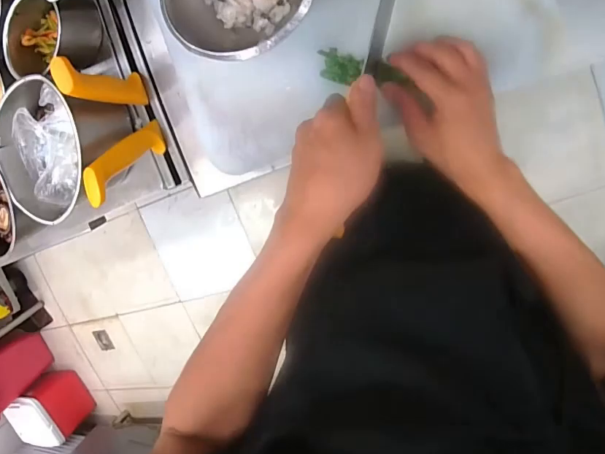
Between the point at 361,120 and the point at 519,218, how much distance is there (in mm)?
156

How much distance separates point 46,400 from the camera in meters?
1.92

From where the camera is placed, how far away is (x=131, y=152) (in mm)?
486

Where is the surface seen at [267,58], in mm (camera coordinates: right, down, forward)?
(-37, -175, 442)

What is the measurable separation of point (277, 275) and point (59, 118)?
35.0cm

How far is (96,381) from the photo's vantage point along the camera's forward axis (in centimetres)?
206.8

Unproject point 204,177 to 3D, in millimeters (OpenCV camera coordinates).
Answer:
(-121, -61, 542)

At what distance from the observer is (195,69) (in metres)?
0.47

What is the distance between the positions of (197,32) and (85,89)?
0.13 meters

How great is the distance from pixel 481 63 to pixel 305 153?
17.6 cm

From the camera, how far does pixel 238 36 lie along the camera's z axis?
16.61 inches

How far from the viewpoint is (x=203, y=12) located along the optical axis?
16.28 inches

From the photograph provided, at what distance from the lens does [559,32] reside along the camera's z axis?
34.4 cm

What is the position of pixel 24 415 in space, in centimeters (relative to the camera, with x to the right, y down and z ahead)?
(-145.1, 100.1, 185.8)

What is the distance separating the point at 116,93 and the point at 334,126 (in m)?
0.28

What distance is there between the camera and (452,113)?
0.35m

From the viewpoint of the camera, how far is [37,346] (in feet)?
6.36

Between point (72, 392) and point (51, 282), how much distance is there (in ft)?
1.93
